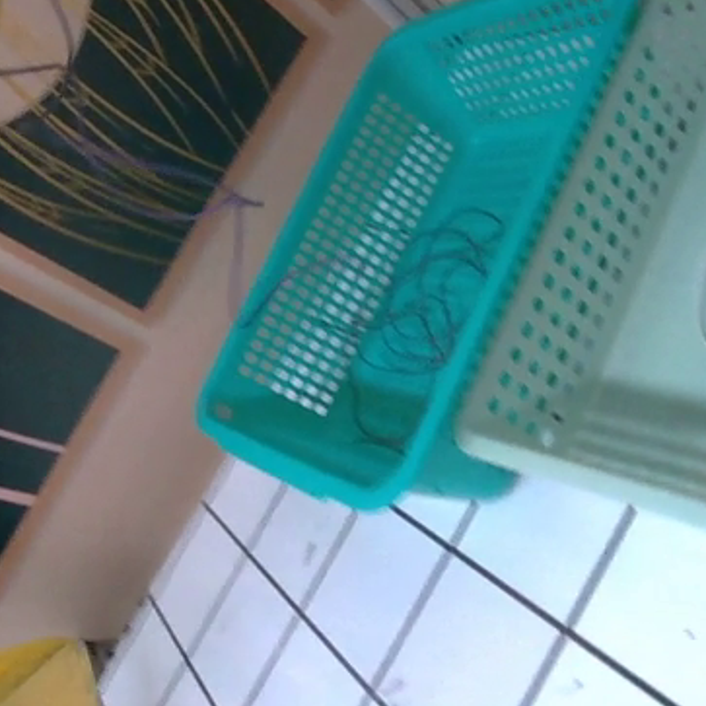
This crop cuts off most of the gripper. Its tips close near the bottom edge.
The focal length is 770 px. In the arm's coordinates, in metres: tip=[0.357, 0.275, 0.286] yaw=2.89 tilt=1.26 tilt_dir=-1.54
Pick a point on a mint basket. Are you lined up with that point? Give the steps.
Mint basket: at (603, 247)
Where the gripper would land if it went straight down: right of the picture
Gap right in the picture ≈ -0.038 m
Gap up in the picture ≈ 0.301 m
Picture right, in the arm's axes = (cos(yaw), sin(yaw)) = (cos(2.89), sin(2.89)) = (-0.969, 0.249)
Picture up, in the arm's axes = (-sin(yaw), cos(yaw)) = (-0.249, -0.969)
Move = gap right × picture right + gap up × picture up = -0.038 × (-0.969, 0.249) + 0.301 × (-0.249, -0.969) = (-0.038, -0.301) m
Goal = tip + move = (0.357, 0.275) + (-0.038, -0.301) = (0.319, -0.026) m
Length of the move = √((-0.038)² + (-0.301)²) = 0.303 m
Lined up (within 0.02 m)? 0.303 ≥ 0.02, so no
